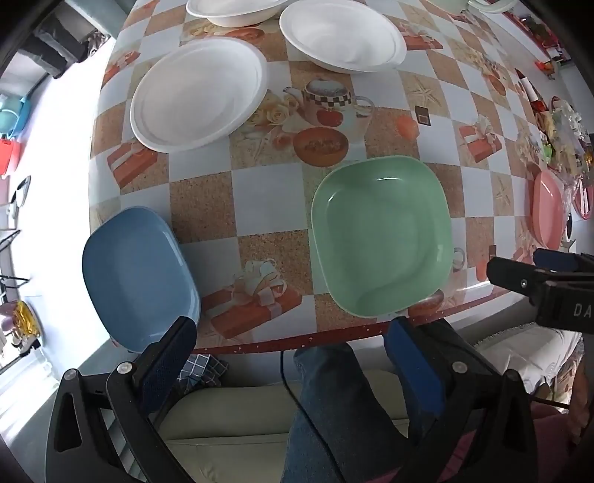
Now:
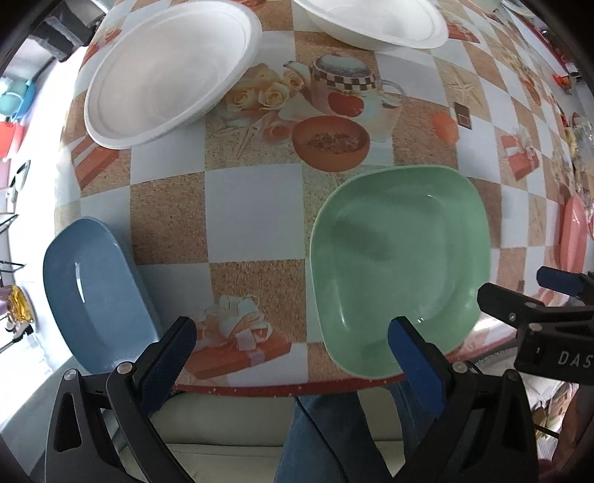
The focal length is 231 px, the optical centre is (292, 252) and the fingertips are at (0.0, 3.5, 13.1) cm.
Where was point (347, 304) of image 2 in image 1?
[342, 263]
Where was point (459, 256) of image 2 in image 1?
[426, 225]
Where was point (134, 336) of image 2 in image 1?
[173, 305]
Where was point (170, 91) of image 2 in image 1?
[200, 109]
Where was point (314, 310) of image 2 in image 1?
[318, 268]
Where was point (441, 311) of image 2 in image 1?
[416, 270]
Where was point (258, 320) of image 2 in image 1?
[276, 278]
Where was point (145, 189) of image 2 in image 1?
[183, 185]
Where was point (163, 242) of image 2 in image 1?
[200, 224]
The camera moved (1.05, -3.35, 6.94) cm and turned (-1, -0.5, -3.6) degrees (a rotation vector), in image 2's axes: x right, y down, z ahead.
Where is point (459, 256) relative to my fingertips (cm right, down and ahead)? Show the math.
Same point in image 1: (426, 225)
Lens distortion: too large to triangulate
Depth by eye ≈ 18.1 cm
Right of the camera ≈ 16.1 cm
Down from the camera ≈ 0.4 cm
From the fingertips = (right, down, depth) − fingertips = (16.1, 0.4, 18.1) − (0.0, 3.5, 13.1) = (16.1, -3.1, 5.0) cm
Would closing now pinch that exact spot? no
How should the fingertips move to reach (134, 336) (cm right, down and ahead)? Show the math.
Same point in image 1: (173, 305)
Lens distortion: too large to triangulate
Depth by eye ≈ 18.2 cm
Right of the camera ≈ -16.0 cm
Down from the camera ≈ 8.5 cm
From the fingertips = (right, down, depth) − fingertips = (-16.0, 8.5, 18.2) − (0.0, 3.5, 13.1) = (-16.0, 5.0, 5.1) cm
Would closing now pinch that exact spot? no
